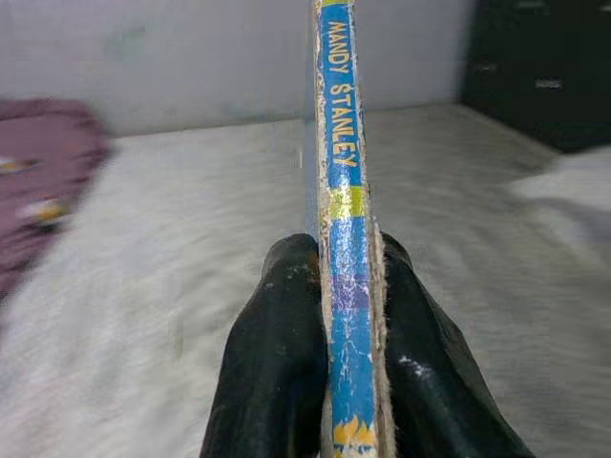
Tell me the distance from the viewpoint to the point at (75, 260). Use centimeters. 72.7
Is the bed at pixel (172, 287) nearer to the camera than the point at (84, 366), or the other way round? point at (84, 366)
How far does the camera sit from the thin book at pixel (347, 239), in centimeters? 7.1
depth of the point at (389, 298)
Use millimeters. 68
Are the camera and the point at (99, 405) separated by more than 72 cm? no
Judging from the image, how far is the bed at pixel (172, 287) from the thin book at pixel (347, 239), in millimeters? 633
